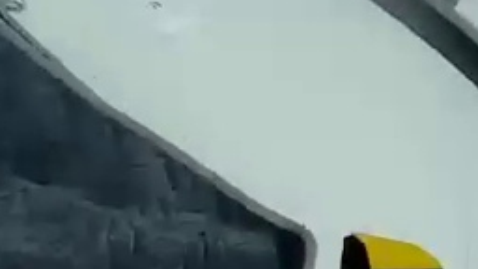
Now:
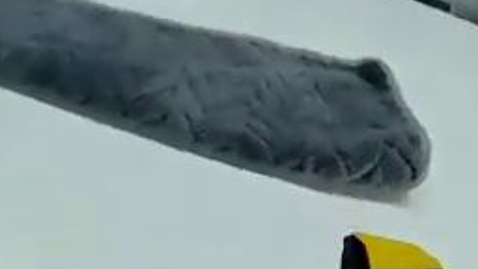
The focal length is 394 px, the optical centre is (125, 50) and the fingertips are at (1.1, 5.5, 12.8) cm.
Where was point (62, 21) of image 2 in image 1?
out of view
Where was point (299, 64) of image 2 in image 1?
[204, 202]
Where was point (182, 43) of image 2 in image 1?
[71, 129]
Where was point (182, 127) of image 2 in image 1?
out of view
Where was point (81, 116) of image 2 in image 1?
out of view
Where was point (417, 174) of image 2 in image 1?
out of view
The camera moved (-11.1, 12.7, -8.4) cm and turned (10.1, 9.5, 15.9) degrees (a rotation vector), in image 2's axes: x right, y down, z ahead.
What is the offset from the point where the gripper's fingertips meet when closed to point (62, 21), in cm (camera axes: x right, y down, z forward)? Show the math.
In image 1: out of view, so can't triangulate
Depth by eye ≈ 36.3 cm
Right of the camera = (x - centre x) * depth / focal length = (62 - 125) * 36.3 / 394 = -5.8 cm
Down from the camera = (y - centre y) * depth / focal length = (21 - 50) * 36.3 / 394 = -2.7 cm
Offset = (right, down, depth) - fingertips = (-5.8, -2.7, 36.3) - (1.1, 5.5, 12.8) = (-6.9, -8.2, 23.5) cm
Between the fingers? no
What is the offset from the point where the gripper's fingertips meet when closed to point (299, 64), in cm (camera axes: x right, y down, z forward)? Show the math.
In image 1: (204, 202)
Lens distortion: large, but it mostly cancels out here
With the camera's turn undone = (204, 202) rotated by (-10.1, -9.5, -15.9) degrees = (192, 261)
Disparity in y = 261 - 64 = 197 px
Pixels from centre = 261 - 50 = 211 px
Depth = (focal length * move down - pixels from centre * move ahead) / disparity = (394 * 12.7 - 211 * (-8.4)) / 197 = (5003.8 - (-1772.4)) / 197 = 6776.2 / 197 = 34.4 cm
Right of the camera ≈ 16.3 cm
Down from the camera ≈ 1.3 cm
Offset = (right, down, depth) - fingertips = (16.3, 1.3, 34.4) - (1.1, 5.5, 12.8) = (15.2, -4.2, 21.6) cm
Between the fingers? no
